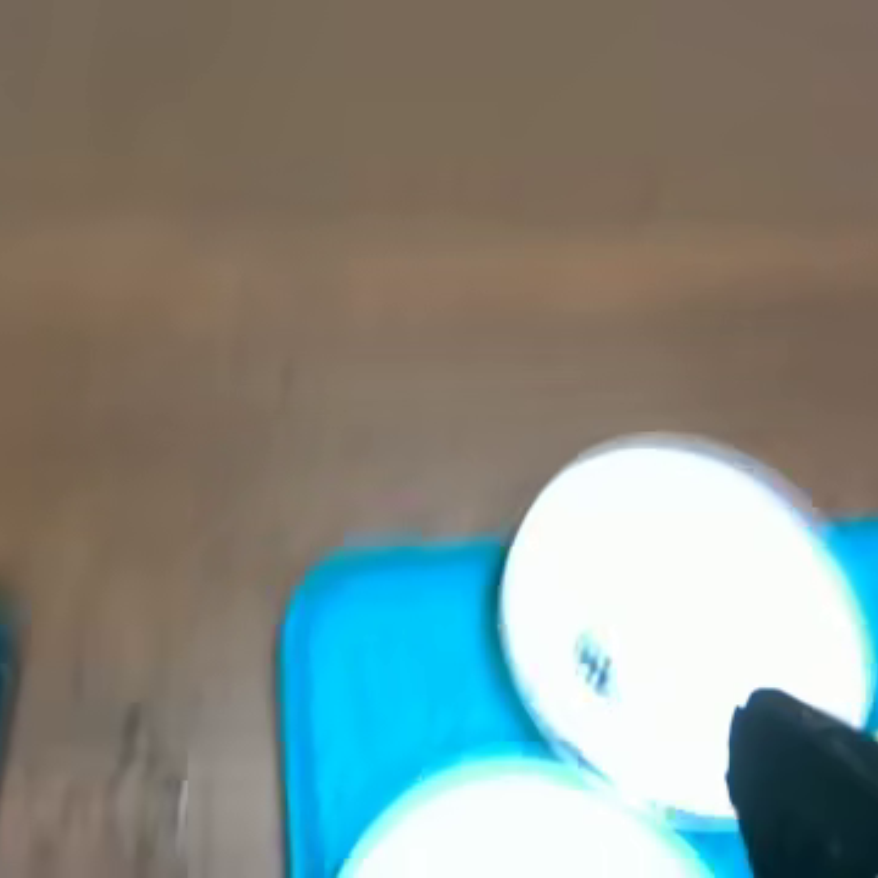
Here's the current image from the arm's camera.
Input: How far should I advance the hand so its fingertips are level with the tray @ (393, 659)?
Output: roughly 24.4 cm
Input: From the wrist camera, does the tray @ (393, 659) show up left or right of the gripper?
Output: right
